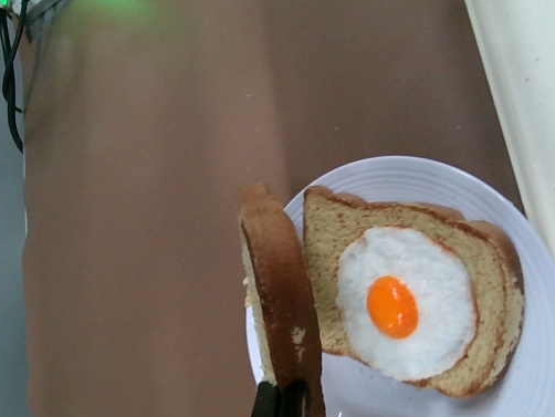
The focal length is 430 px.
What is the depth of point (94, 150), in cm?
55.6
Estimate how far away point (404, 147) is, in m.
0.30
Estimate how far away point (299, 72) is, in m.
0.36
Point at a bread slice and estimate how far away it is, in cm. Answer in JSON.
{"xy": [280, 293], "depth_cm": 13.2}
